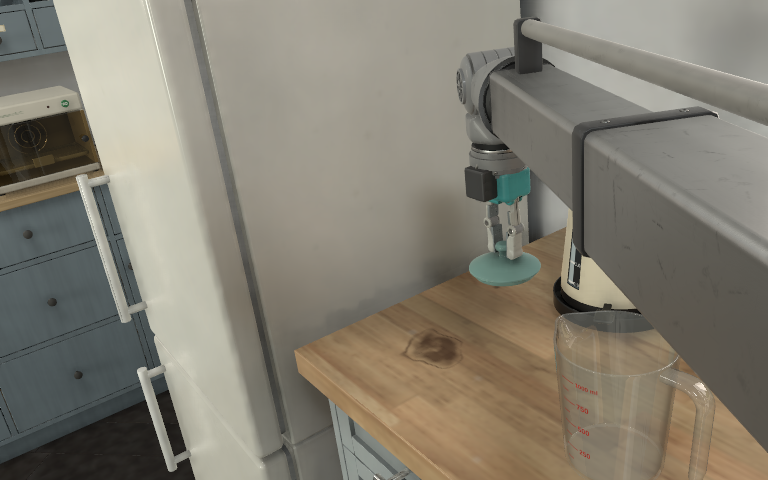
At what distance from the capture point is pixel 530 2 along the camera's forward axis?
3.978ft

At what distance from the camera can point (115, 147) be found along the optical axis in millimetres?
1238

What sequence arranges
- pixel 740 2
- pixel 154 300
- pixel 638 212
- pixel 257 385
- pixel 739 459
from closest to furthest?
1. pixel 638 212
2. pixel 739 459
3. pixel 740 2
4. pixel 257 385
5. pixel 154 300

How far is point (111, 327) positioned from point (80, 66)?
1.311m

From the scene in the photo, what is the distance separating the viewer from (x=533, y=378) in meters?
0.859

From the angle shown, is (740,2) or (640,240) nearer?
(640,240)

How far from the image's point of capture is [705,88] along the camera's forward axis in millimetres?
296

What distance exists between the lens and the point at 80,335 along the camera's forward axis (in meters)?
2.287

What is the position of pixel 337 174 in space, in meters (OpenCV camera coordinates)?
(-0.073, -0.103, 1.050)

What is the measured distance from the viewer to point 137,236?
1.337 meters

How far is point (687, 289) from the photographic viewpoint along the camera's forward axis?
0.900ft

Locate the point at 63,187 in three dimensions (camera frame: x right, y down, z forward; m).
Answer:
(-1.019, -0.167, 2.120)

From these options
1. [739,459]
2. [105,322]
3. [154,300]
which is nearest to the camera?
[739,459]

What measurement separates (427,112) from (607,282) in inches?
16.26

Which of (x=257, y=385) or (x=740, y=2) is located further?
(x=257, y=385)

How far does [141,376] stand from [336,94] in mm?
892

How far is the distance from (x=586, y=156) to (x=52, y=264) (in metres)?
2.168

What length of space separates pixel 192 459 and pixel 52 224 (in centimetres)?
96.1

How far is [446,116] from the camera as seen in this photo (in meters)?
1.147

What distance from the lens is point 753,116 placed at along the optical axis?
0.869ft

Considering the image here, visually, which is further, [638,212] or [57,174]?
[57,174]

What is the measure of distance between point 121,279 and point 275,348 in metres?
1.462

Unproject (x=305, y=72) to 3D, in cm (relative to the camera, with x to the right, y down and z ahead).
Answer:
(-11.5, -24.4, 97.3)
